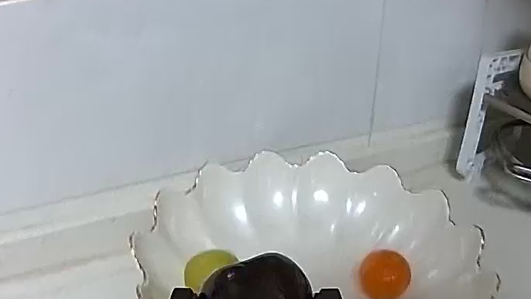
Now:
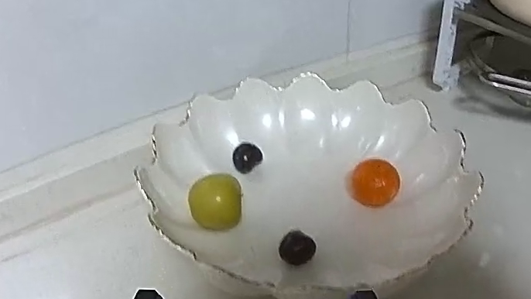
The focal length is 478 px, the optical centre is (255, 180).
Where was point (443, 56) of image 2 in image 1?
[469, 144]
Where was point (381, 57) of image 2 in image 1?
[405, 140]
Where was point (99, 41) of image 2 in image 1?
[111, 94]
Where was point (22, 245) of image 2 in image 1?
[8, 293]
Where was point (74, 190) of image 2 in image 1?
[69, 245]
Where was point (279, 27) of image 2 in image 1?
[301, 100]
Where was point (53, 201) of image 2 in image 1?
[45, 253]
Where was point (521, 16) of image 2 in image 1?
out of view
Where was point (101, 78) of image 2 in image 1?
[109, 134]
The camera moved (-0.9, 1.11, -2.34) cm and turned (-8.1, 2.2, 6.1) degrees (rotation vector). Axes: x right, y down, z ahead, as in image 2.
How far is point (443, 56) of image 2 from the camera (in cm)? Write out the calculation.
In image 1: (469, 144)
Lens distortion: too large to triangulate
Estimated depth ≈ 56.4 cm
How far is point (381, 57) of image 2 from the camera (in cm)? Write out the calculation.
In image 1: (405, 140)
Lens distortion: too large to triangulate
Estimated depth ≈ 59.0 cm
